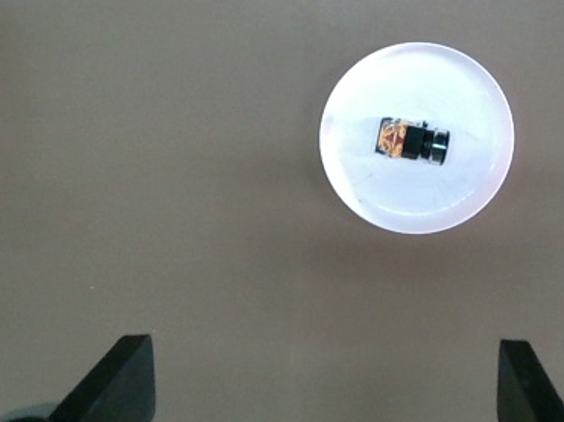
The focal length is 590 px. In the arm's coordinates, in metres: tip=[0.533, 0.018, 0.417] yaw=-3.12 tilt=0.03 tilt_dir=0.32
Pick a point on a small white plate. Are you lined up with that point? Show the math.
Small white plate: pixel (412, 208)
Spot straight below the gripper: (368, 148)
Offset right in the image ≈ 0.043 m
Offset up in the image ≈ -0.061 m
Image right, in the arm's axes = (cos(yaw), sin(yaw)) = (cos(-3.12), sin(-3.12)) = (-1.000, -0.022)
Image up, in the arm's axes = (-sin(yaw), cos(yaw)) = (0.022, -1.000)
Move = offset right × image right + offset up × image up = 0.043 × (-1.000, -0.022) + (-0.061) × (0.022, -1.000) = (-0.044, 0.060) m
Target = tip + move = (0.533, 0.018) + (-0.044, 0.060) = (0.489, 0.078) m
Length of the move = √((-0.044)² + 0.060²) = 0.074 m
Lined up (within 0.02 m)? 0.074 ≥ 0.02, so no
